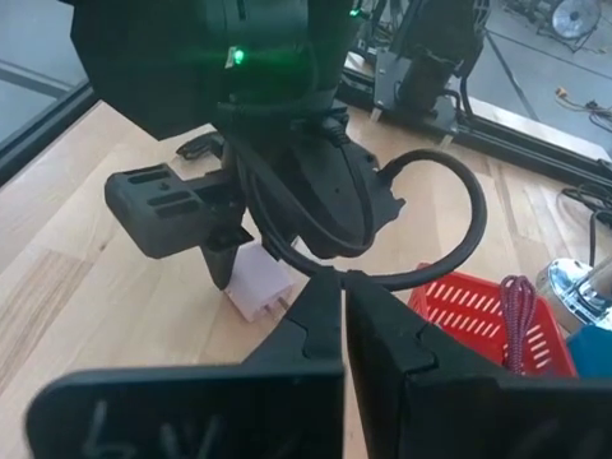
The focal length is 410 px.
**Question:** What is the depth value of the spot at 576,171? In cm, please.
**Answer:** 60.7 cm

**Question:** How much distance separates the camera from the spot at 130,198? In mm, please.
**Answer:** 200 mm

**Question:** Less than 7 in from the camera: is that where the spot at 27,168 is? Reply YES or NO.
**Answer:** NO

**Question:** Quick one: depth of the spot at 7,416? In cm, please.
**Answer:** 21.8 cm

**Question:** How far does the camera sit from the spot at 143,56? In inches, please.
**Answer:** 6.0 in

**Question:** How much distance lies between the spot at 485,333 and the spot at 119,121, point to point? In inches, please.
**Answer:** 15.5 in

